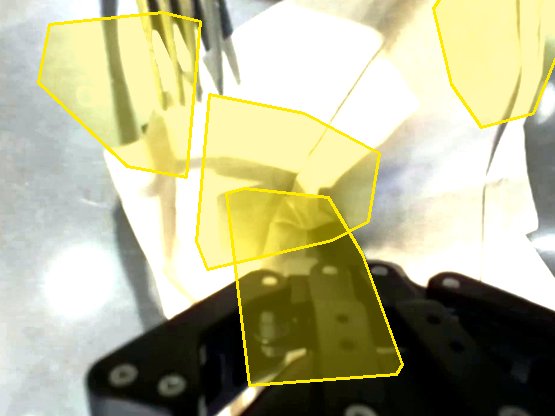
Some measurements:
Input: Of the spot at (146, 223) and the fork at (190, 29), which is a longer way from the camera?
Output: The spot at (146, 223).
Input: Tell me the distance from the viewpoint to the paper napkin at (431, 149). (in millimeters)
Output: 158mm.
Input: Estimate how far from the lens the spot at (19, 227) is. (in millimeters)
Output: 167mm.
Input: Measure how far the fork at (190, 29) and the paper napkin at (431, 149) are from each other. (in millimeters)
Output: 92mm.
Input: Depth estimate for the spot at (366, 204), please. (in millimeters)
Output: 165mm.
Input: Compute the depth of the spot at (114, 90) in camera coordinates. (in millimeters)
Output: 146mm.
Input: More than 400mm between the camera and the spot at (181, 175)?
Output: Nope.
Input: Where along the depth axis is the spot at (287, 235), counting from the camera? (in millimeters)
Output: 164mm.
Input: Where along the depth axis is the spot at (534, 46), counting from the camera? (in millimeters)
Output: 148mm.
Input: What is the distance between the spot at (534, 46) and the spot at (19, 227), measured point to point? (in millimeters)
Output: 197mm.
